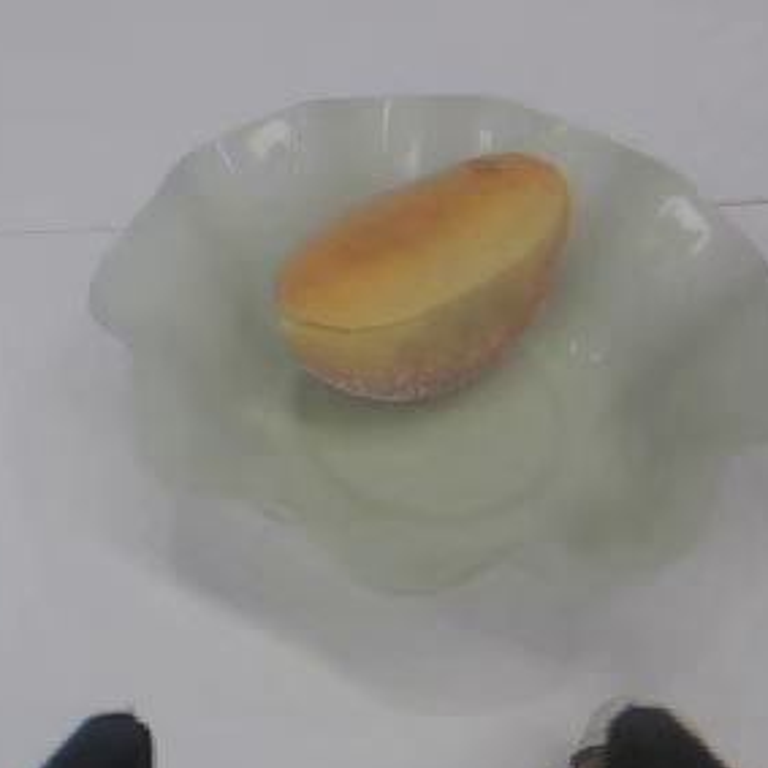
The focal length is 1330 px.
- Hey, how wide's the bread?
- 64 mm
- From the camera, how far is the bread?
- 409 mm
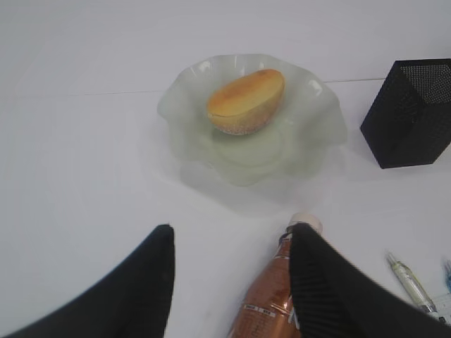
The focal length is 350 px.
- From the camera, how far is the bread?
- 401 mm
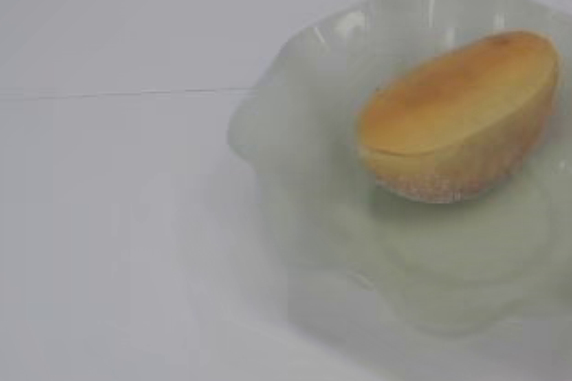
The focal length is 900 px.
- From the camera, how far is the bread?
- 402 mm
